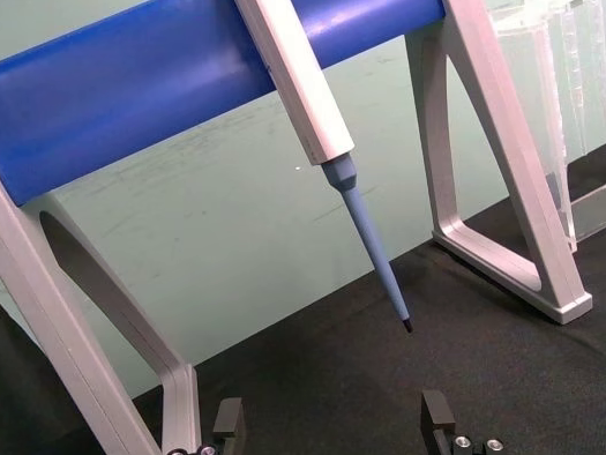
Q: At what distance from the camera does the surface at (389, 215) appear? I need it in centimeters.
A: Approximately 76.3 centimeters
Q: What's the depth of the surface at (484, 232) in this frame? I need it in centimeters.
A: Approximately 42.3 centimeters
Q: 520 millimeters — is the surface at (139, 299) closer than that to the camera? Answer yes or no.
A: No
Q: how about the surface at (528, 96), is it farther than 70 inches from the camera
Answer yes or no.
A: No
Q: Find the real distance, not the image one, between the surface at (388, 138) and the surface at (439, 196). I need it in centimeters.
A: Approximately 34.5 centimeters
